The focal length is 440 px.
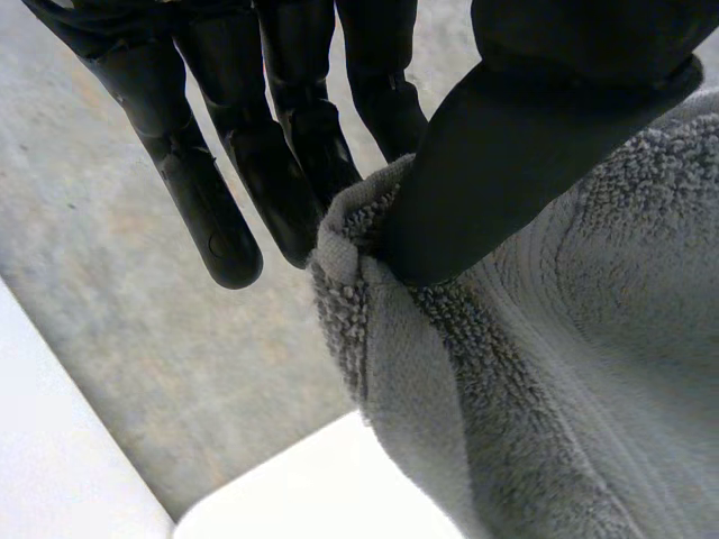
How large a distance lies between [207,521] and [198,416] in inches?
5.77

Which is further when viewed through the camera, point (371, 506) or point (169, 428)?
point (169, 428)

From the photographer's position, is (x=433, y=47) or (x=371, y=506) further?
(x=433, y=47)

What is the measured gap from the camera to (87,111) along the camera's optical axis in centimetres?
58.3

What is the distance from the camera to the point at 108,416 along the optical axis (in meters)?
0.638

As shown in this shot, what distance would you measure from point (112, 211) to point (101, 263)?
0.074 m

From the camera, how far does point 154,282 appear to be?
63.0 centimetres

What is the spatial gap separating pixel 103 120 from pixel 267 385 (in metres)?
0.441

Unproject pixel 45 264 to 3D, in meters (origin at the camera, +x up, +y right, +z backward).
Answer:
(0.012, -0.431, -0.598)

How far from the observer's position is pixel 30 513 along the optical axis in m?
0.449

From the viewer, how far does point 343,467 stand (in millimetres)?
608

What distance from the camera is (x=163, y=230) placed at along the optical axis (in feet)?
2.044

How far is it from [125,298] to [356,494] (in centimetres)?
41.7

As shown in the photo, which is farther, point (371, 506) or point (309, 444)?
point (309, 444)

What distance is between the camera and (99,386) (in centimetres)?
63.2

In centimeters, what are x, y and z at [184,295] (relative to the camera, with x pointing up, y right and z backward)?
(-3.3, -25.6, -64.1)

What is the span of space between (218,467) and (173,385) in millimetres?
151

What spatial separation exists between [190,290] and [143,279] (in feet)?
0.216

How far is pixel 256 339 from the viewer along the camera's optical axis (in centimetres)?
67.2

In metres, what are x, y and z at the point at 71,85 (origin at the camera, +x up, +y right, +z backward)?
(0.247, -0.380, -0.575)

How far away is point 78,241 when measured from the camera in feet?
1.976
